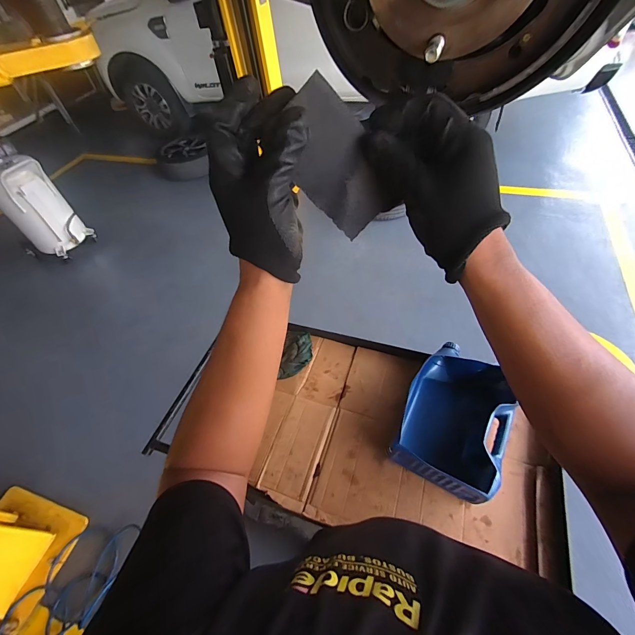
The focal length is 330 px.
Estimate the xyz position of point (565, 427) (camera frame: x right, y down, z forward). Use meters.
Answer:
(0.208, 0.092, 0.275)

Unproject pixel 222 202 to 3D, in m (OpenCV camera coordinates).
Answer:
(-0.080, -0.096, 0.275)

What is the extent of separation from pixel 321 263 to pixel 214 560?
6.662ft

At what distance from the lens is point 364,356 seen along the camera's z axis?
0.905 meters

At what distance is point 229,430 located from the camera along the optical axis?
0.325 metres

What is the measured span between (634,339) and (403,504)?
193.6 cm

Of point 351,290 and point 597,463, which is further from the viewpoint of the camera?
point 351,290

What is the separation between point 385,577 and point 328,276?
77.33 inches

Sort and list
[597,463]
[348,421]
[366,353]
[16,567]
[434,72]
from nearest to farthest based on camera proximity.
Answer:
[597,463] → [434,72] → [348,421] → [366,353] → [16,567]

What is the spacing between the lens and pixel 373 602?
0.705ft

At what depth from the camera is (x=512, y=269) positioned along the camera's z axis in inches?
9.85

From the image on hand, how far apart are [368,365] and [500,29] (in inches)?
28.43

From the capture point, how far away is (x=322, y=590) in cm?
22.0

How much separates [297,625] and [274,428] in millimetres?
620

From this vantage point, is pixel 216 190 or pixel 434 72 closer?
pixel 216 190

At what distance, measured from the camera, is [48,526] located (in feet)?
4.884

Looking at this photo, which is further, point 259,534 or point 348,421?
point 259,534

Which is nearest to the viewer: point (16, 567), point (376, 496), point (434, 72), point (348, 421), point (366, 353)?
point (434, 72)

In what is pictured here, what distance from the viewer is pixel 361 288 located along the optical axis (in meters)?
2.129

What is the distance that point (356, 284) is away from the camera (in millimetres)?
2107

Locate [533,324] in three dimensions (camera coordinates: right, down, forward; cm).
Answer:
(16.8, 0.6, 25.5)

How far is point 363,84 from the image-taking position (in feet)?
1.118

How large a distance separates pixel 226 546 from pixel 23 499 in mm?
1982
